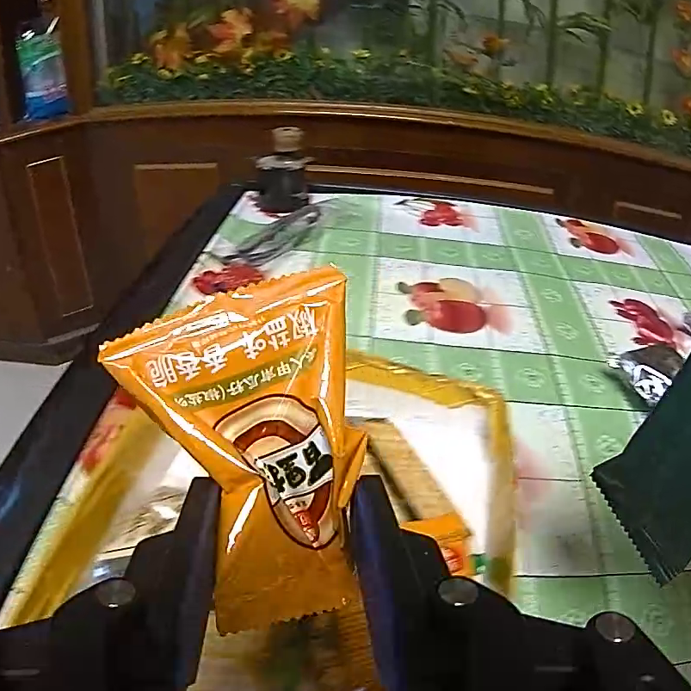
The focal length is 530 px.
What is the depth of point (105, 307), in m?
1.556
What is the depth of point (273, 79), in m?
1.164
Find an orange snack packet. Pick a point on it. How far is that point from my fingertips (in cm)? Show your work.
Where the fingertips would meet: pixel (282, 493), depth ≈ 13.1 cm
Orange snack packet: pixel (241, 375), depth ≈ 12.3 cm
Forward = object depth − fingertip depth = 12.3 − 13.1 = -0.8 cm
Right of the fingertips ≈ -1.0 cm
Down from the fingertips ≈ -3.0 cm
Straight-line distance = √(forward² + right² + down²) = √((-0.8)² + (-1.0)² + (-3.0)²) = 3.3 cm
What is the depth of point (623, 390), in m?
0.341
